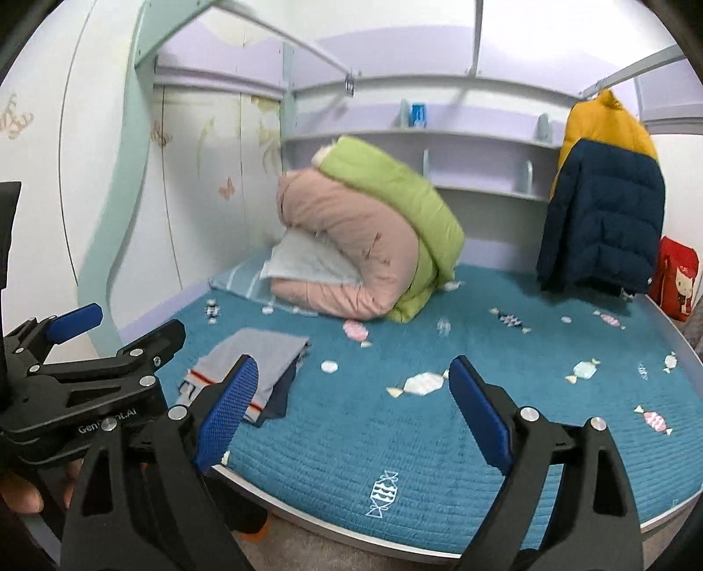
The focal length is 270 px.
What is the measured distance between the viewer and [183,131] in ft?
2.386

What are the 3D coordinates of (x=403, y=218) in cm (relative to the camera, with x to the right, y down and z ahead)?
(16.0, -20.7, 78.9)

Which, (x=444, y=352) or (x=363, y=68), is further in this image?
(x=363, y=68)

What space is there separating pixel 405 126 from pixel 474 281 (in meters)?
0.738

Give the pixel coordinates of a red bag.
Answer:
[677, 281]

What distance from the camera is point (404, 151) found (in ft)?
3.606

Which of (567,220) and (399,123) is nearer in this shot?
(567,220)

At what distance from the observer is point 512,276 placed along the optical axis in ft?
3.617

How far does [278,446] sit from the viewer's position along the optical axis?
17.19 inches

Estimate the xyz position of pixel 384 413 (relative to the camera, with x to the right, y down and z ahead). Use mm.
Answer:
(70, 262, 516)

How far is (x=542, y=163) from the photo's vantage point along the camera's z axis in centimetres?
86.4

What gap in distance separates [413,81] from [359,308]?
108.8 centimetres

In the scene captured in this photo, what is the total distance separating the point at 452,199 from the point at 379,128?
486mm

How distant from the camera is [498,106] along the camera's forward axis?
0.882 m

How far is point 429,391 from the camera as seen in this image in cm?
56.8

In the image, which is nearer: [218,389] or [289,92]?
[218,389]

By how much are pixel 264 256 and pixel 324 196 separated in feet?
1.411

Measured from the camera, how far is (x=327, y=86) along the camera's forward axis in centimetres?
112.5
